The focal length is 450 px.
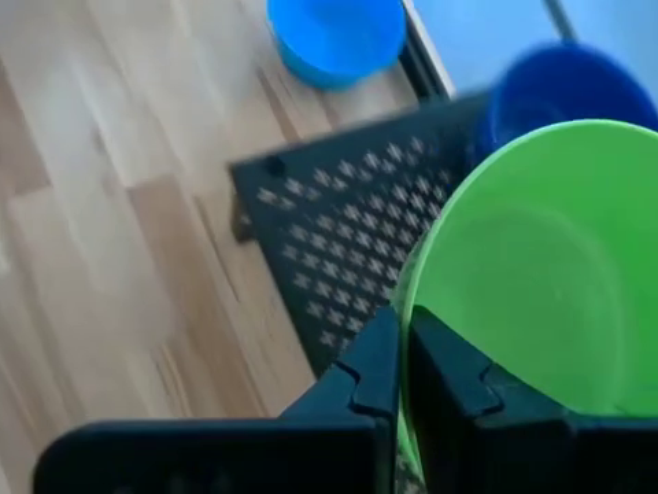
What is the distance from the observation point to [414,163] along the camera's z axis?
25.7 centimetres

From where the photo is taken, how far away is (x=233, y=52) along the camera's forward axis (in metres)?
0.39

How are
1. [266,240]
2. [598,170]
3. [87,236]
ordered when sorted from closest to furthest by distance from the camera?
[598,170] < [266,240] < [87,236]

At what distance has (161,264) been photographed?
344mm

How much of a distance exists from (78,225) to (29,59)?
0.14 meters

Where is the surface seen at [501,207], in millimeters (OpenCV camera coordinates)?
(56, -13, 141)

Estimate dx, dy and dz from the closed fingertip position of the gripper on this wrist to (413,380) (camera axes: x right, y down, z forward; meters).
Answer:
(-0.002, 0.008, -0.020)

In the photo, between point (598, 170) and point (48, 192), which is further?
point (48, 192)

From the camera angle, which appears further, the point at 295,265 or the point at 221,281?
the point at 221,281

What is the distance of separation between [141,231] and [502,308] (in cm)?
28.5

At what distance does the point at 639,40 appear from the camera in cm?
171.3

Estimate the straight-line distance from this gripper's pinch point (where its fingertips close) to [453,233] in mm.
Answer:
43

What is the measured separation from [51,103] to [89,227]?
0.10 m

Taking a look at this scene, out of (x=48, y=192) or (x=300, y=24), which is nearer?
(x=48, y=192)

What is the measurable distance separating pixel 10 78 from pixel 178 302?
20.9cm

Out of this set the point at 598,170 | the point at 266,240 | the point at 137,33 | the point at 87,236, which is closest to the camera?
the point at 598,170

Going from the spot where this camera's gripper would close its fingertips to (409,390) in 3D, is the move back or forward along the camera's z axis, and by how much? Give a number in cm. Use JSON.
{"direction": "back", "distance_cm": 1.8}

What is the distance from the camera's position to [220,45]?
15.39 inches

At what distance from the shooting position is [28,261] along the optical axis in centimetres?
32.4

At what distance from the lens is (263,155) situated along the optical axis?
23.8 cm

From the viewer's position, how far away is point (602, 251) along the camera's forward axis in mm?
148

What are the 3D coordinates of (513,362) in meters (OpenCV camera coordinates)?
(0.062, 0.039, 0.144)

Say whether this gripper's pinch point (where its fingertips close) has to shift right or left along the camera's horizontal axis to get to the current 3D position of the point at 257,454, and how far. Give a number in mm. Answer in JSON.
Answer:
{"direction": "left", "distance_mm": 24}

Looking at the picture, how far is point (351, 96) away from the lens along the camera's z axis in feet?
1.35

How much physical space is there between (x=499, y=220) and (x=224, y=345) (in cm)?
25.5

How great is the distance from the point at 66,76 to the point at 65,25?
44 mm

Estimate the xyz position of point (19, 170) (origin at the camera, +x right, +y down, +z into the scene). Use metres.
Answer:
(-0.223, -0.055, 0.335)
